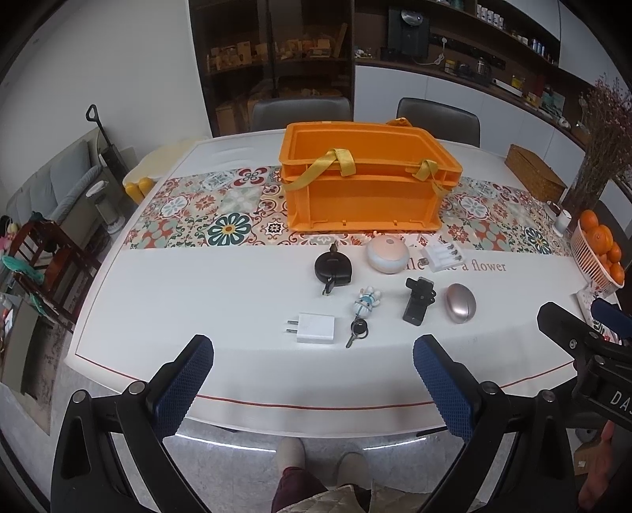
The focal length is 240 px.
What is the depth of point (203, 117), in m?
1.394
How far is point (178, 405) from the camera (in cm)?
7.4
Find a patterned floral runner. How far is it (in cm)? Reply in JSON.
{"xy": [236, 205], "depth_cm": 49.9}
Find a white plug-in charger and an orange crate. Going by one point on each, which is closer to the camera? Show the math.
White plug-in charger: at (315, 328), depth ≈ 30.0 cm
Orange crate: at (382, 198), depth ≈ 38.4 cm
Depths: 30.0 < 38.4
Closer to the camera: white plug-in charger
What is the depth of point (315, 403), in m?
0.260
